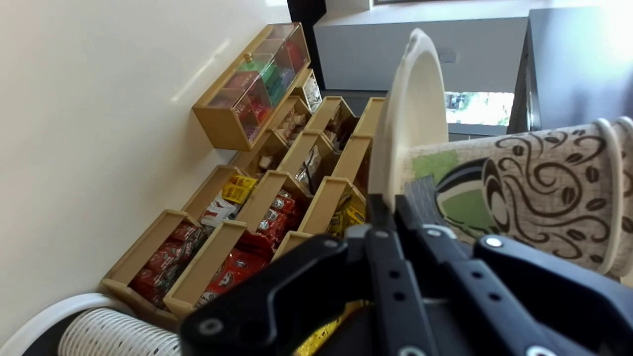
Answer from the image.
**Could you estimate how far the spot at column 492, row 282 is from the camera in meters? Use a full sentence.**
The spot at column 492, row 282 is at a depth of 0.094 m.

**Estimate how far the tapered paper cup near column 539, row 183 lies from the spot at column 519, row 18 in the physical scene. I need it in meters. Use a full sentence.**
Between the spot at column 519, row 18 and the tapered paper cup near column 539, row 183, the distance is 2.621 m.

**the tapered paper cup near column 539, row 183 further from lens than the spot at column 11, row 326
Write 1 for yes and 0 for no.**
0

**Is the spot at column 498, row 61 more distant from the camera than 5 m? Write 1 for yes and 0 for no.**
0

